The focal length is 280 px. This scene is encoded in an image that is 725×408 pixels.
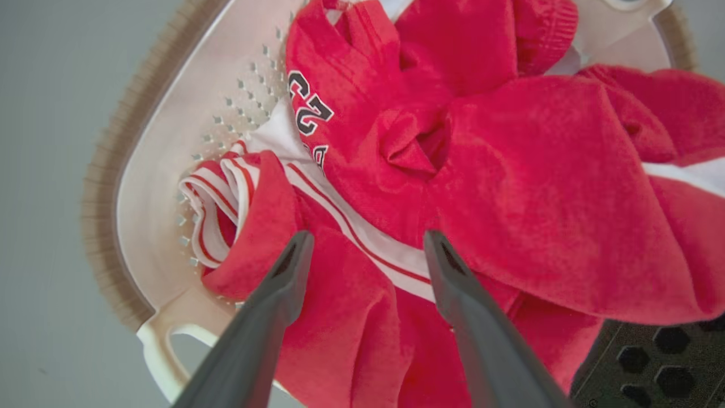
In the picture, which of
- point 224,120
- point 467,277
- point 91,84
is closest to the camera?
point 467,277

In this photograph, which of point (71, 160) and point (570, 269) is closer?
point (570, 269)

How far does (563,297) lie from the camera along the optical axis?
4.78 inches

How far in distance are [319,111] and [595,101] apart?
0.144 m

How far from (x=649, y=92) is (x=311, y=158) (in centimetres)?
19.7

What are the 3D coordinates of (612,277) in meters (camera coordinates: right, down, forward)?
(0.104, 0.026, 0.111)

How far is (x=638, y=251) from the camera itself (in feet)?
0.345

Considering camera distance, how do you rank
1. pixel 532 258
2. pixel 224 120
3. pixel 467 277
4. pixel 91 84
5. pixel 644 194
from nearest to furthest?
pixel 467 277
pixel 644 194
pixel 532 258
pixel 224 120
pixel 91 84

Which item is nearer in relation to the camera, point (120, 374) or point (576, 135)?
point (576, 135)

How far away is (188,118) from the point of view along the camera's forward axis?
0.141 metres

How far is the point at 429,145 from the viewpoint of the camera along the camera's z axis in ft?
0.581

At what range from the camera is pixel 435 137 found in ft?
0.579

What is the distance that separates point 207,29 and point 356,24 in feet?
0.298

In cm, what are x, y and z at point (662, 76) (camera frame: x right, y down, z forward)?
(15.9, -7.4, 13.5)

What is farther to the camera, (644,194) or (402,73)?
(402,73)

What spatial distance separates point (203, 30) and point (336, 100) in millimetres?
78

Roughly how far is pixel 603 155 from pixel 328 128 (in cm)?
14.4

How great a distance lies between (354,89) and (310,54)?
0.034m

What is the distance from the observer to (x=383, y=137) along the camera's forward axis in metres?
0.175

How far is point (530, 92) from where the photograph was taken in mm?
141

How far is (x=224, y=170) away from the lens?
0.162 metres

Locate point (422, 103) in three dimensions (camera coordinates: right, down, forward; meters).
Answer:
(0.039, -0.075, 0.181)

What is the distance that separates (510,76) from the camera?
0.163 m
